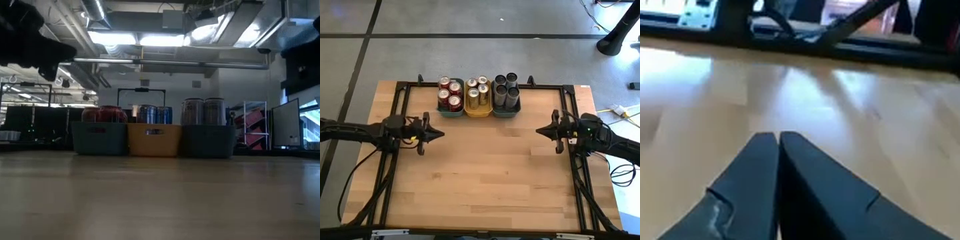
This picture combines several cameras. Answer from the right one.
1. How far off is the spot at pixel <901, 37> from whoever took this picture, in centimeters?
About 82.6 cm
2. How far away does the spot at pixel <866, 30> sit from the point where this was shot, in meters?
About 0.817 m
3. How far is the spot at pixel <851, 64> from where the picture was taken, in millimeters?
About 703 mm
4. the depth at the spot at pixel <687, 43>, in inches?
About 26.3 in
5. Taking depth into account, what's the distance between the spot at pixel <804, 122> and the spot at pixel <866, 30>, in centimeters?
About 35.1 cm
